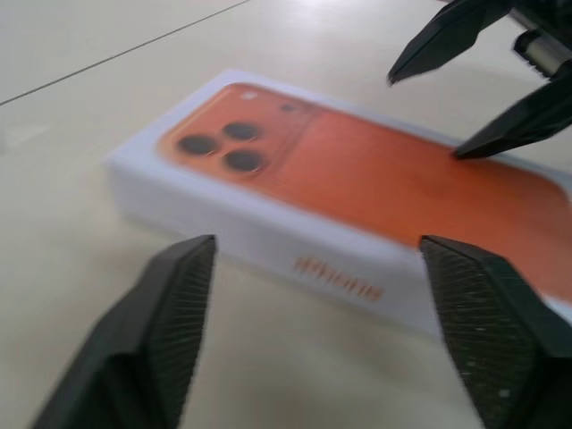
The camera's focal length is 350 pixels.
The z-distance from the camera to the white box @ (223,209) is 5 in.
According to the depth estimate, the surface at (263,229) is 5 in from the camera.
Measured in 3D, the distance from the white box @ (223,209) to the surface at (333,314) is 2 in.
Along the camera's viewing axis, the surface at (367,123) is 7 in out.
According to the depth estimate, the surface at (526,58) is 7 in from the camera.
